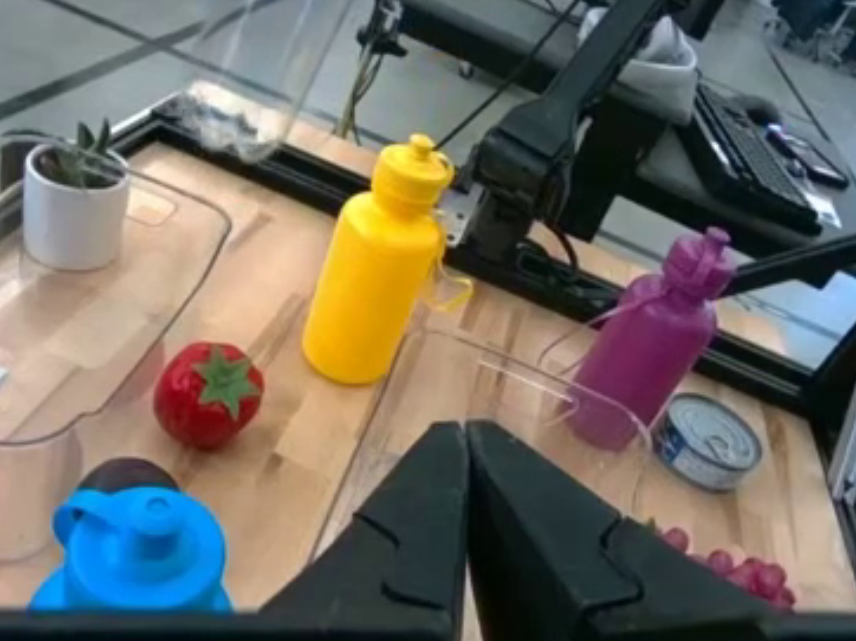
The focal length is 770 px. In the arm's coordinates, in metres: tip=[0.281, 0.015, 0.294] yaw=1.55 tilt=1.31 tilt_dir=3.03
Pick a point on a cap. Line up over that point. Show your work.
Cap: pixel (414, 169)
Where the gripper would land: below the picture
Offset right in the picture: about 0.043 m
Offset up in the picture: about 0.384 m
Picture right, in the arm's axes = (cos(yaw), sin(yaw)) = (cos(1.55), sin(1.55)) = (0.021, 1.000)
Picture up, in the arm's axes = (-sin(yaw), cos(yaw)) = (-1.000, 0.021)
Move = offset right * picture right + offset up * picture up = 0.043 * (0.021, 1.000) + 0.384 * (-1.000, 0.021) = (-0.383, 0.051) m
Target = tip + move = (0.281, 0.015) + (-0.383, 0.051) = (-0.102, 0.066) m
Distance to move = sqrt((-0.383)^2 + 0.051^2) = 0.386 m
Lined up before the move (within 0.02 m)? 0.386 >= 0.02, so no
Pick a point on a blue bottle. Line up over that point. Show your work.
Blue bottle: pixel (140, 535)
Where the gripper would land: below the picture
Offset right in the picture: about -0.049 m
Offset up in the picture: about 0.063 m
Picture right, in the arm's axes = (cos(yaw), sin(yaw)) = (cos(1.55), sin(1.55)) = (0.021, 1.000)
Picture up, in the arm's axes = (-sin(yaw), cos(yaw)) = (-1.000, 0.021)
Move = offset right * picture right + offset up * picture up = -0.049 * (0.021, 1.000) + 0.063 * (-1.000, 0.021) = (-0.064, -0.048) m
Target = tip + move = (0.281, 0.015) + (-0.064, -0.048) = (0.217, -0.033) m
Distance to move = sqrt((-0.064)^2 + (-0.048)^2) = 0.080 m
Lined up before the move (within 0.02 m)? 0.080 >= 0.02, so no
